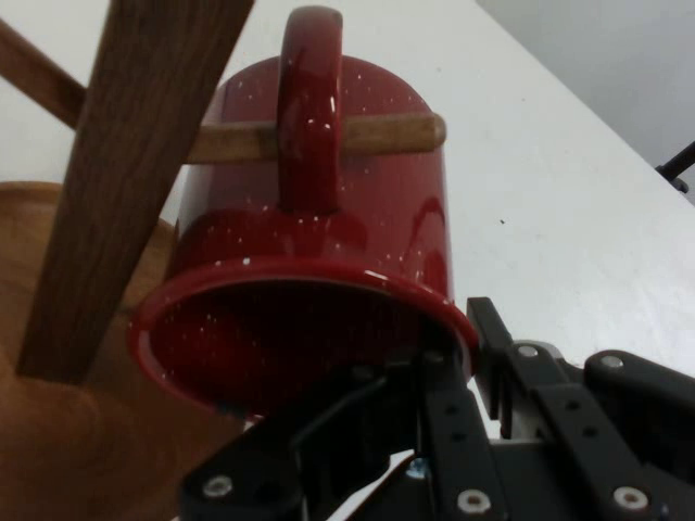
Between the spot at 649,316 and the spot at 352,179, what's the distance (centimetres)?
I get 36.6 centimetres.
Between the spot at 589,211 and the spot at 382,237, what's the distance (centimetres)?
I get 38.3 centimetres.
Between the spot at 280,246 and the spot at 124,160, what's the distance (centimetres)?
I get 3.8 centimetres.
Which lies at the greater depth: the spot at 352,179 or the spot at 2,34?
The more distant is the spot at 352,179.
is the spot at 649,316 nearer to camera compared to the spot at 124,160
no
Pick the farther one: the spot at 382,237 or the spot at 589,211.
The spot at 589,211, I'd say.
Give me the depth of the spot at 280,246. Report lengths in centimetres.
Around 14.3 centimetres.
